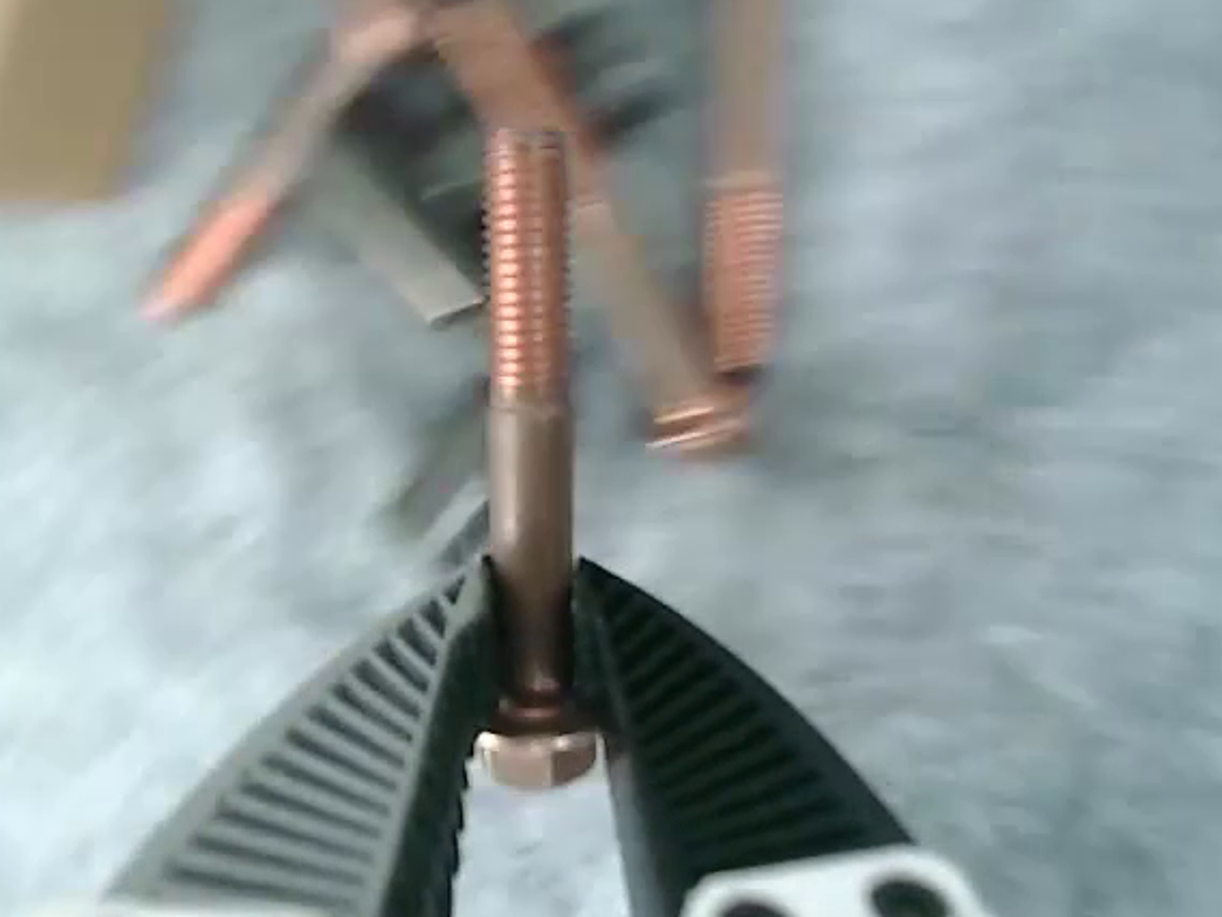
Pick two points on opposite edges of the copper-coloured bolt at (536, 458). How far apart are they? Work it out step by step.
Actual span ≈ 7.9 cm
Endpoints: (536, 132), (536, 784)
Span in the image = 784 − 132 = 652 px
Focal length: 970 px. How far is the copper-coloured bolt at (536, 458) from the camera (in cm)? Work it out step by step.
Distance from the camera = focal length × actual span / span in the image = 970 × 7.9 / 652 = 11.8 cm
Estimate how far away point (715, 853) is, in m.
0.084
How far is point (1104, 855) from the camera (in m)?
0.171
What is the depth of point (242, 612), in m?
0.183
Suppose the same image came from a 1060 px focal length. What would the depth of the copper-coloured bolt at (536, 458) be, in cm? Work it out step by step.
Distance from the camera = focal length × actual span / span in the image = 1060 × 7.9 / 652 = 12.8 cm
